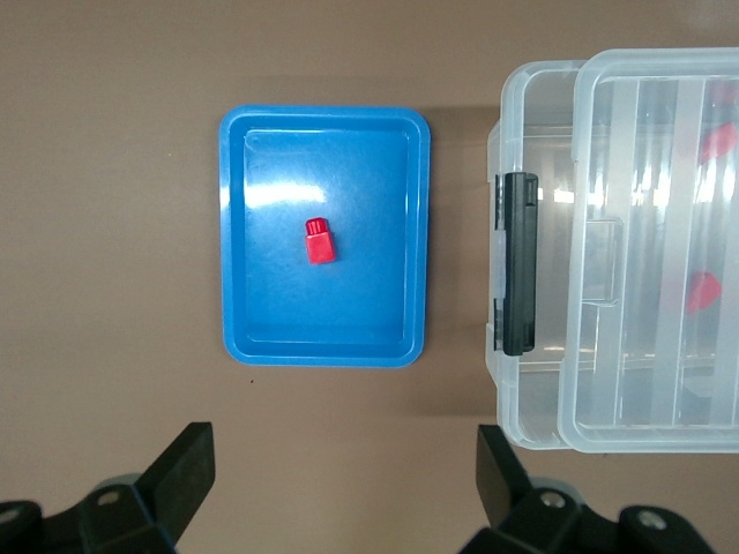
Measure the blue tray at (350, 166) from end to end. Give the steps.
Actual size ≈ 33.2 cm
Edges: (319, 364), (325, 107)
Size in pixels = sqrt((325 - 319)^2 + (364 - 107)^2) = 257 px
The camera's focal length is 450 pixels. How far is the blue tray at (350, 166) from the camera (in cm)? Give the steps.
Depth = focal length * actual size / size in pixels = 450 * 33.2 / 257 = 58.1 cm
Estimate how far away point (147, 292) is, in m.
0.609
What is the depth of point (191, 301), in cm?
61.1
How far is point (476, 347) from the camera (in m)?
0.623
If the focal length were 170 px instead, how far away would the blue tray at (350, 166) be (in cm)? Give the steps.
Depth = focal length * actual size / size in pixels = 170 * 33.2 / 257 = 22.0 cm
